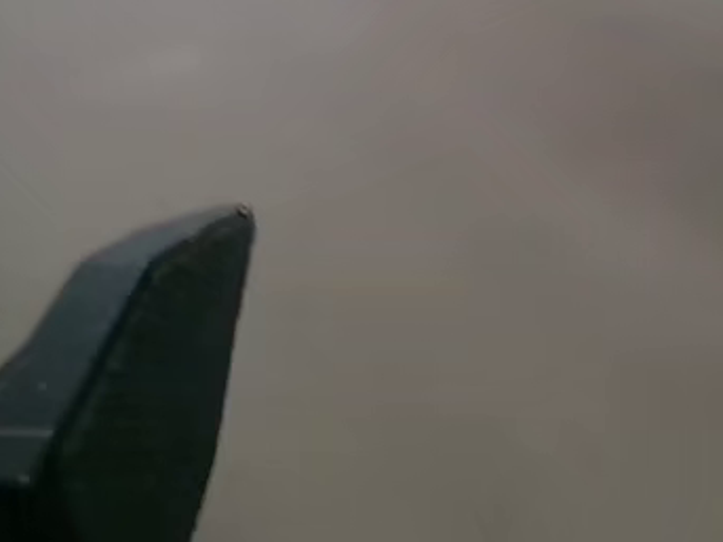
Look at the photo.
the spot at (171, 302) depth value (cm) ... 7.7
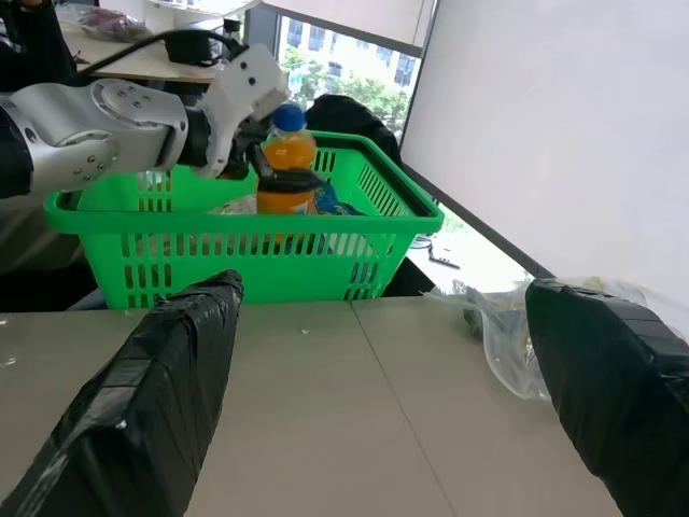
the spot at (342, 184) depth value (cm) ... 69.6
